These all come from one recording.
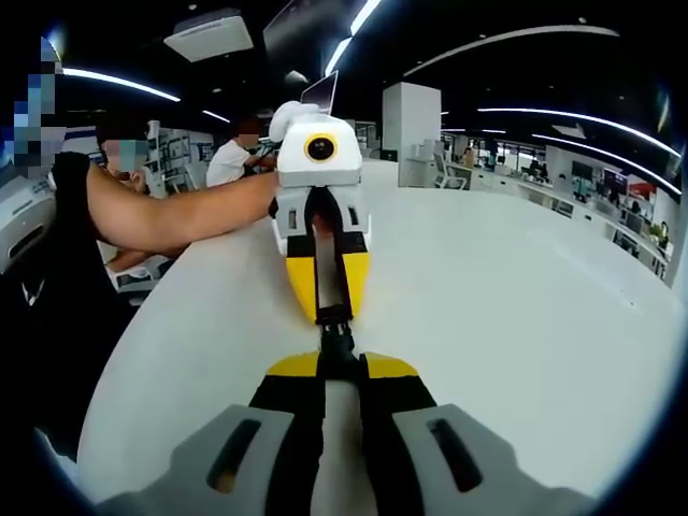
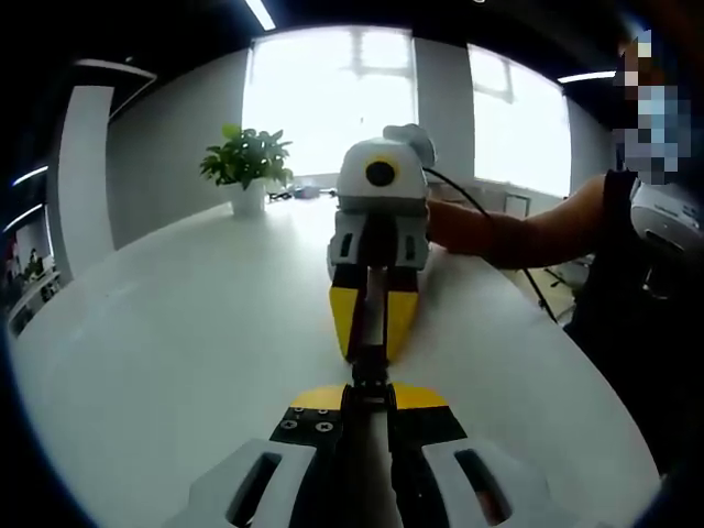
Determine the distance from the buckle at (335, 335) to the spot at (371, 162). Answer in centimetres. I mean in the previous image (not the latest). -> 207.9
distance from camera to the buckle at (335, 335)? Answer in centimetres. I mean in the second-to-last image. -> 14.4
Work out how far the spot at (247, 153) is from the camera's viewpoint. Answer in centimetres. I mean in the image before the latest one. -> 147.5
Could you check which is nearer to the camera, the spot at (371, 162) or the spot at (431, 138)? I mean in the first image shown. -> spot at (371, 162)
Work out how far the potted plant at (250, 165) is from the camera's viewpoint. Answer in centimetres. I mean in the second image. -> 65.0
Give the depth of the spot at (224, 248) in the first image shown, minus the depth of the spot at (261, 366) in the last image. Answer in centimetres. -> 13.7
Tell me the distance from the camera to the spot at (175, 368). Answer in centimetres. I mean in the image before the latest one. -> 10.9
